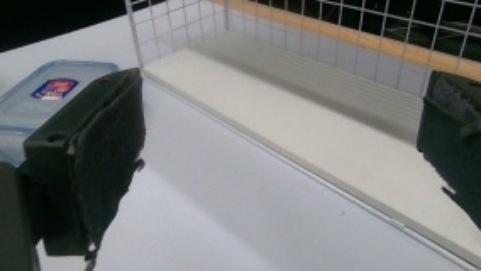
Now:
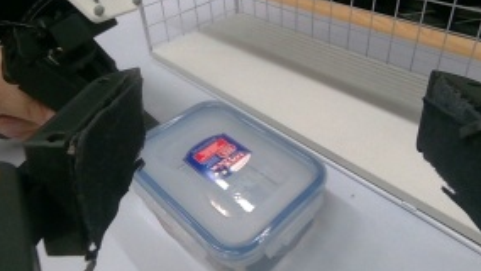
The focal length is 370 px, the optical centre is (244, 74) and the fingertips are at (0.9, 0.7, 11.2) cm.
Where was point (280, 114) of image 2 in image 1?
[269, 130]
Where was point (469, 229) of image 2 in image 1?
[455, 245]
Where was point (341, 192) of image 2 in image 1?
[329, 209]
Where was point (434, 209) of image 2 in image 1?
[422, 226]
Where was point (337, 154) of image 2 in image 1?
[326, 172]
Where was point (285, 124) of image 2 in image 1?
[275, 141]
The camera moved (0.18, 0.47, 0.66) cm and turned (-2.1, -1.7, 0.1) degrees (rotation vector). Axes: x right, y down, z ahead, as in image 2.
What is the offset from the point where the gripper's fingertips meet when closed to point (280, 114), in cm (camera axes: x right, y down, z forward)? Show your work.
Match in image 1: (269, 130)
Lens distortion: small
Corrected for the turn = (269, 130) rotated by (2.1, 1.7, -0.1) degrees = (280, 116)
Parallax in y = 116 - 114 = 2 px, too small to triangulate
Depth by eye ≈ 34.0 cm
Right of the camera = (x - centre x) × depth / focal length = (280 - 244) × 34.0 / 370 = 3.3 cm
Down from the camera = (y - centre y) × depth / focal length = (114 - 74) × 34.0 / 370 = 3.7 cm
From the fingertips = (right, down, depth) - fingertips = (3.3, 3.7, 34.0) - (0.9, 0.7, 11.2) = (2.4, 3.0, 22.8) cm
Between the fingers? no
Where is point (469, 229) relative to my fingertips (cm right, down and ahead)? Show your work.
Match in image 1: (455, 245)
Lens distortion: small
Corrected for the turn = (455, 245) rotated by (2.1, 1.7, -0.1) degrees = (467, 231)
Parallax in x = 467 - 469 = -2 px, too small to triangulate
Depth by eye ≈ 23.1 cm
Right of the camera ≈ 14.2 cm
Down from the camera ≈ 9.8 cm
From the fingertips = (right, down, depth) - fingertips = (14.2, 9.8, 23.1) - (0.9, 0.7, 11.2) = (13.3, 9.1, 11.9) cm
Between the fingers? no
